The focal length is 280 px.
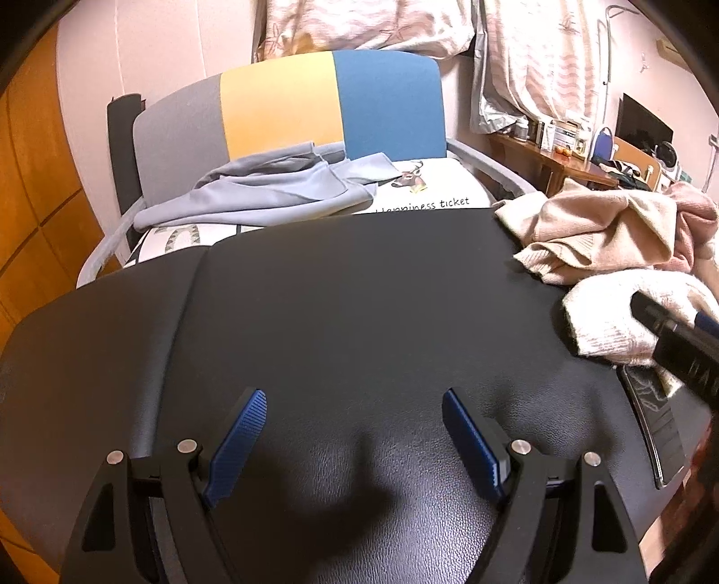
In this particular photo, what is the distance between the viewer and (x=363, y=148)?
0.789m

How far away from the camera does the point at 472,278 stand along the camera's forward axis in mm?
313

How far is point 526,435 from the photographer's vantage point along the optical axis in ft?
0.598

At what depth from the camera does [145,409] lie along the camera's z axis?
21.3cm

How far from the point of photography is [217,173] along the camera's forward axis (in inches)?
27.98

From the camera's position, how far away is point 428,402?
0.215m

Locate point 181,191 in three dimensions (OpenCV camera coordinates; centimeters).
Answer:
(-59.8, -42.2, 75.6)

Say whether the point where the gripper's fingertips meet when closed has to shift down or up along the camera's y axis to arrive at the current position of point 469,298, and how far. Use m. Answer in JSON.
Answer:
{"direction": "up", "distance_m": 0.051}

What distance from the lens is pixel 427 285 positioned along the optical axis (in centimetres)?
30.9

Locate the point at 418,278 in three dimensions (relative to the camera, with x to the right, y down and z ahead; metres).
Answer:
(0.075, -0.041, 0.318)

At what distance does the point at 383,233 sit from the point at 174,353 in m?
0.319

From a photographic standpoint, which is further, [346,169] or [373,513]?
[346,169]

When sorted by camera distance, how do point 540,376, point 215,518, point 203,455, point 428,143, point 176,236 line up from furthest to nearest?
point 428,143 → point 176,236 → point 540,376 → point 215,518 → point 203,455

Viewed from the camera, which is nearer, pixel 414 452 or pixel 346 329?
pixel 414 452

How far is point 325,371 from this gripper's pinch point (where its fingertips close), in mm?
116

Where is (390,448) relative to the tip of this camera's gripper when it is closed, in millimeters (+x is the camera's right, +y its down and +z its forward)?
(28, 68, 62)

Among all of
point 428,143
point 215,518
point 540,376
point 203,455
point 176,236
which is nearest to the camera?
point 203,455

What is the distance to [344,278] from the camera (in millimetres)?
324

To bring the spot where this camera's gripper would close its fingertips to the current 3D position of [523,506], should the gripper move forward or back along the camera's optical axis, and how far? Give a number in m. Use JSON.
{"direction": "back", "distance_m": 0.085}

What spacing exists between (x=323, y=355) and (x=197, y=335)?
0.497ft

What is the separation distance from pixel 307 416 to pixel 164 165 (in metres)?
0.982

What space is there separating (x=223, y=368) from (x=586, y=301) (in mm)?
394

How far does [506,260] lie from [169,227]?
815 millimetres

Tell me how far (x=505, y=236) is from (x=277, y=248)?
0.349 metres

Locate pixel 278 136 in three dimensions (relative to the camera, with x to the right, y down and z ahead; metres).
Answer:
(-0.238, -0.556, 0.721)

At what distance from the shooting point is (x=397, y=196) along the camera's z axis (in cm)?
66.8

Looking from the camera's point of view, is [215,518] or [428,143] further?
[428,143]
